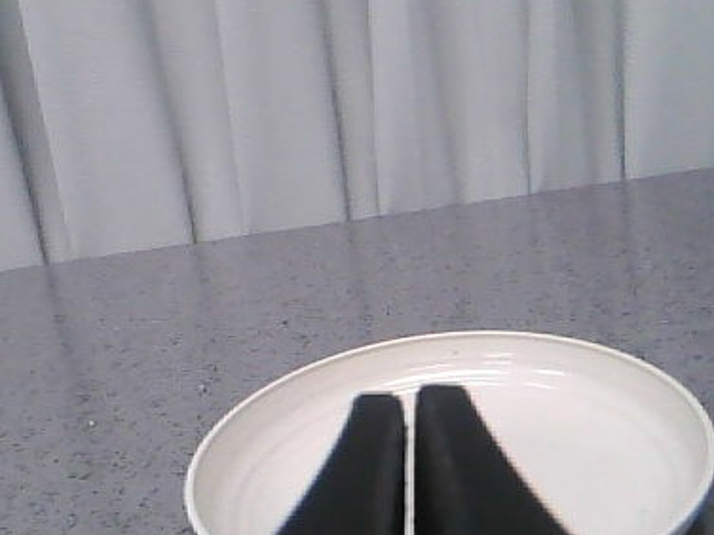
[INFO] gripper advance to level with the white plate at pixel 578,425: 233 millimetres.
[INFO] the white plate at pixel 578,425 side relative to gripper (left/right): Right.
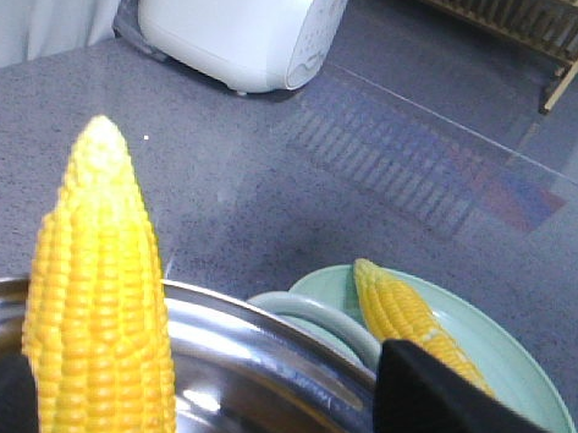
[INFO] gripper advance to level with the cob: 31 millimetres.
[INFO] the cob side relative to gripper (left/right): Left.
